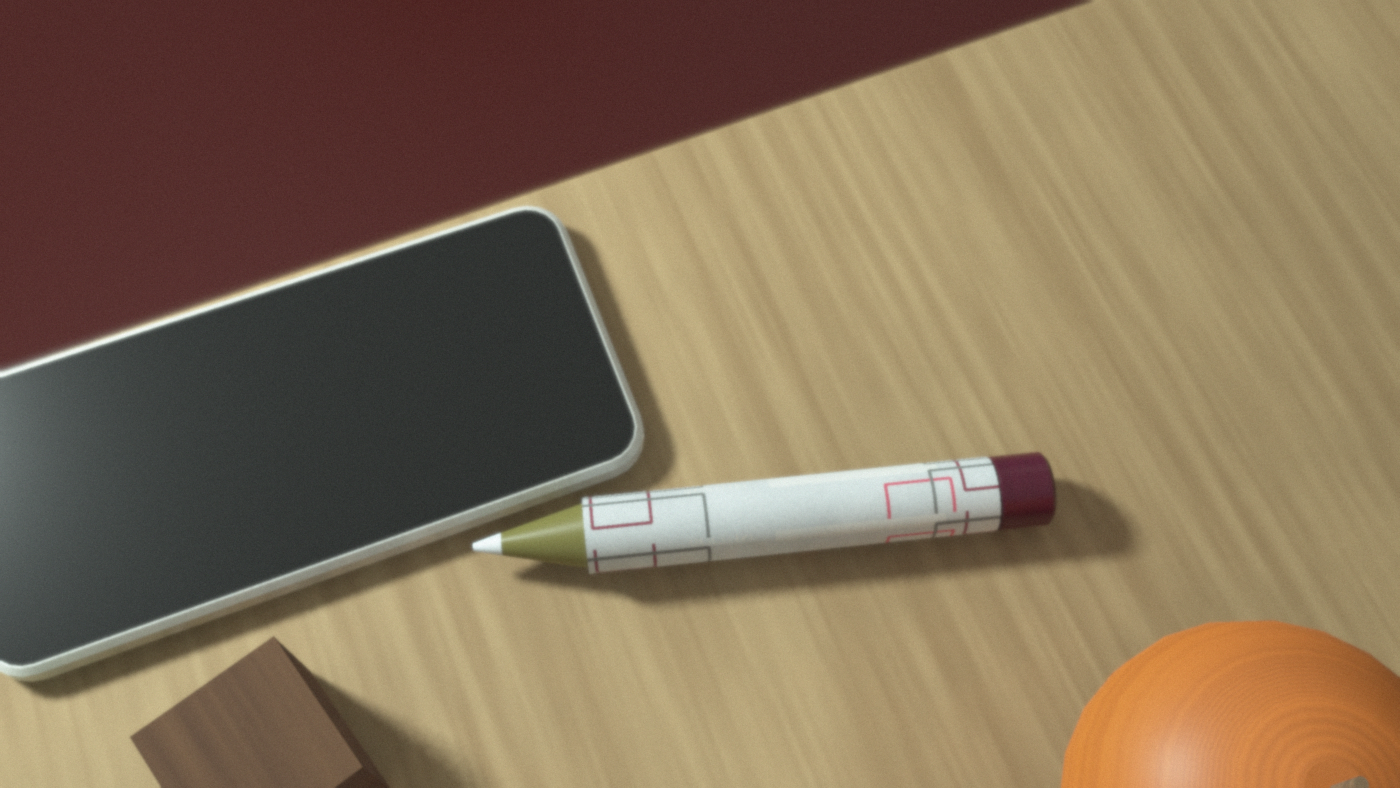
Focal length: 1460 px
From where the picture was taken, the marker at 789,514 is about 0.326 m away.
Going straight from the point at 151,379 to the marker at 789,514 covers 0.154 m.
The point at 312,621 sits 0.332 m from the camera.
